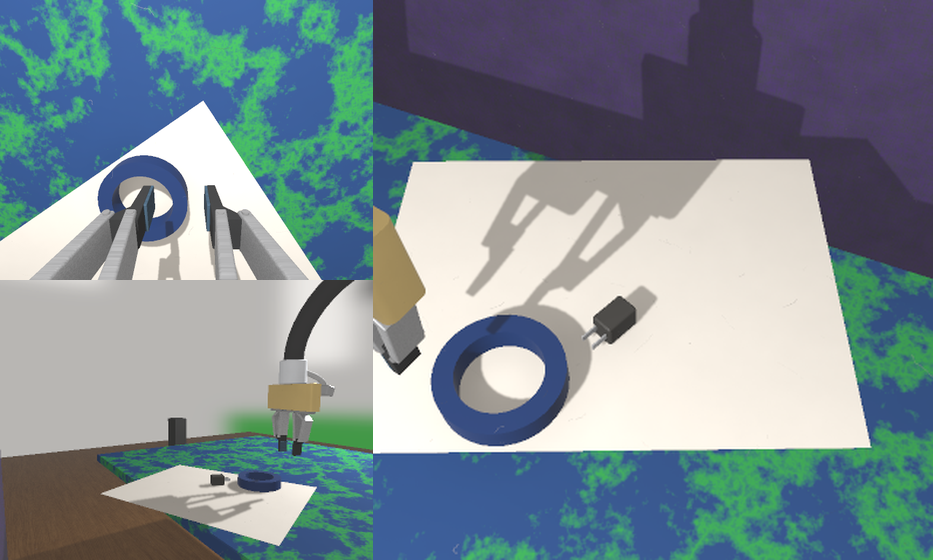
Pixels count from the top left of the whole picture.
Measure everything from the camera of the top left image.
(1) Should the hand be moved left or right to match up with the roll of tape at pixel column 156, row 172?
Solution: left
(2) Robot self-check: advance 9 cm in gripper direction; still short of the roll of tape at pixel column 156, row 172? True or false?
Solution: false
